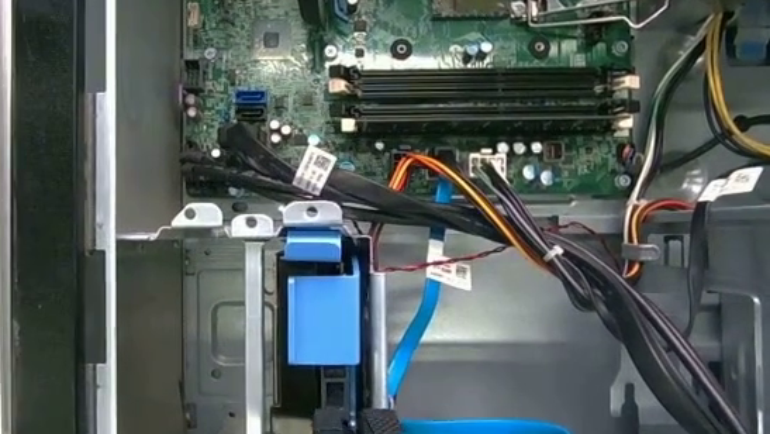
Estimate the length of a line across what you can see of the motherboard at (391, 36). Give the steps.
Real size ≈ 24.4 cm
Endpoints: (185, 36), (631, 36)
Size in the image = 631 - 185 = 446 px
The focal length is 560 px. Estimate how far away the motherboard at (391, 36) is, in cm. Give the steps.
Depth = focal length × real size / size in the image = 560 × 24.4 / 446 = 30.6 cm
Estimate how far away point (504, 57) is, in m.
0.30
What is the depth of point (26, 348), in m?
0.15
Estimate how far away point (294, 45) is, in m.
0.31
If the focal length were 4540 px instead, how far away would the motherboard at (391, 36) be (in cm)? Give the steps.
Depth = focal length × real size / size in the image = 4540 × 24.4 / 446 = 248.4 cm
